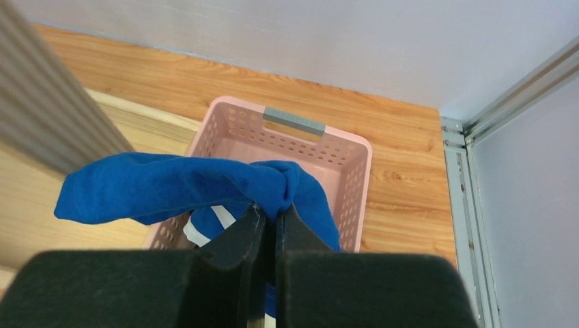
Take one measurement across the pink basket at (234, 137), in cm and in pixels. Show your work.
Real span ≈ 21.7 cm
Opposite edges: (210, 107), (365, 201)
Span in the image = √((365 - 210)² + (201 - 107)²) = 181 px
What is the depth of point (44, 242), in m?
0.338
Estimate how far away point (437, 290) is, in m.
0.031
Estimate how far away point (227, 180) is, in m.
0.128
